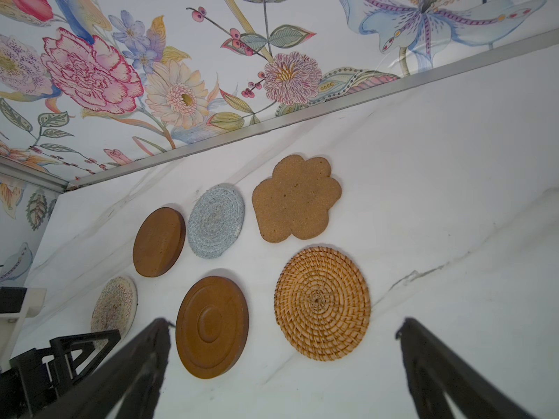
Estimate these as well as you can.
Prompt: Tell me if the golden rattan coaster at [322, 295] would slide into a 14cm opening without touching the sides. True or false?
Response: True

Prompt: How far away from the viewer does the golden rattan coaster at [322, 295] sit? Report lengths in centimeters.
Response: Roughly 25.5cm.

